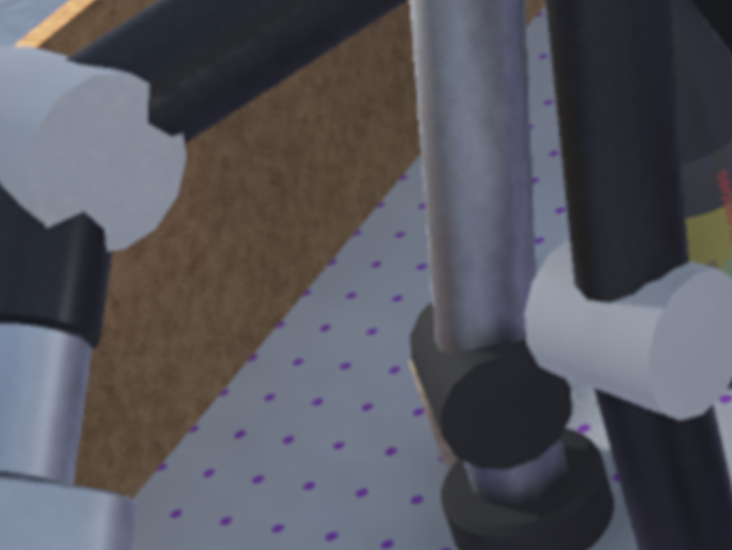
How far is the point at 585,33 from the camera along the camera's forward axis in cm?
66.2

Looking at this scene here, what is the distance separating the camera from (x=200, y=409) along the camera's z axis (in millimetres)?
1224

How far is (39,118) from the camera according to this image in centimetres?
59.2

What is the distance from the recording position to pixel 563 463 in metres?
0.921

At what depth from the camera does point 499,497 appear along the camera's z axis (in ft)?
2.993

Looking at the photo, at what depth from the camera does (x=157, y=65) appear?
614 millimetres

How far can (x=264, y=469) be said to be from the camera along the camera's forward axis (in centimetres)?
106.3
